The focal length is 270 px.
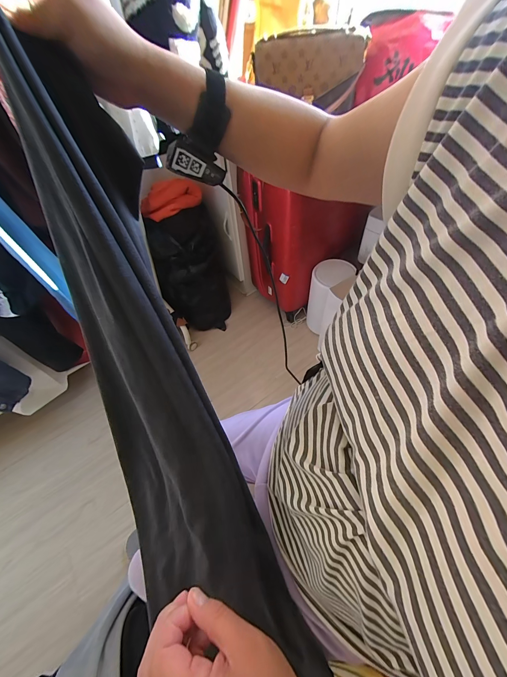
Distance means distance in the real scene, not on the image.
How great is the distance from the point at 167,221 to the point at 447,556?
1.143m

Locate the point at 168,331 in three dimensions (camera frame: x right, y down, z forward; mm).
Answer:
(-94, -8, 296)

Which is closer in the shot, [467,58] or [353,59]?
[467,58]

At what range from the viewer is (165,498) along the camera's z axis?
367 millimetres

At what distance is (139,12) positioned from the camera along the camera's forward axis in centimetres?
55.4

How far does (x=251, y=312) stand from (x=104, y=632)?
46.55 inches

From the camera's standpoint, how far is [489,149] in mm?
151

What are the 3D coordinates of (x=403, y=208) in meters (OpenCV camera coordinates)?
(0.111, -0.097, 0.199)

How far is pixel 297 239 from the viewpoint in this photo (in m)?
0.975

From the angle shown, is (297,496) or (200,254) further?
(200,254)

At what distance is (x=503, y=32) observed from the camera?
0.151 m

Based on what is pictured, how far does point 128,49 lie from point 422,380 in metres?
0.372

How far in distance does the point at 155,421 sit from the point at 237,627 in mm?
192

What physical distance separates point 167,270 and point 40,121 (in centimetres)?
89.2

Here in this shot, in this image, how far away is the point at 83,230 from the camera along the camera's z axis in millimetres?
250

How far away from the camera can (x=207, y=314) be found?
51.80 inches

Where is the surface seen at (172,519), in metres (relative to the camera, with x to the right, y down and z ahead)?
(-0.110, 0.246, 0.364)

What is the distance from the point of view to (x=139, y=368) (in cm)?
29.4

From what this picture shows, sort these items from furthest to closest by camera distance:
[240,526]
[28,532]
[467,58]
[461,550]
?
[28,532], [240,526], [467,58], [461,550]

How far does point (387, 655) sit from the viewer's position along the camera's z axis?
0.817 feet

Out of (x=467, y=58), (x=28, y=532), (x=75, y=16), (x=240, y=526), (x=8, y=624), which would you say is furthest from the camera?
(x=28, y=532)

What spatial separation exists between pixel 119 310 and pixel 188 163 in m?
0.198

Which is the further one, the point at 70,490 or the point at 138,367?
the point at 70,490
